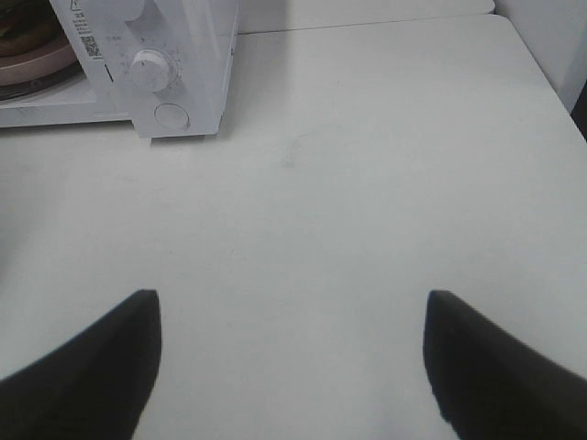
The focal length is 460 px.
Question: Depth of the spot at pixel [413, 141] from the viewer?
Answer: Close to 50.9 centimetres.

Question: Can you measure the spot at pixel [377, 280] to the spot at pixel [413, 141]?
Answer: They're about 18.7 centimetres apart.

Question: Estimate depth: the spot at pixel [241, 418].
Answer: It's roughly 33.0 centimetres from the lens.

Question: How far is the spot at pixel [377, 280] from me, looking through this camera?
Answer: The depth is 39.5 centimetres.

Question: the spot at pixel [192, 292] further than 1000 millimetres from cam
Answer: no

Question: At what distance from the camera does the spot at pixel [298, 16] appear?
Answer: 71.8 centimetres or so.

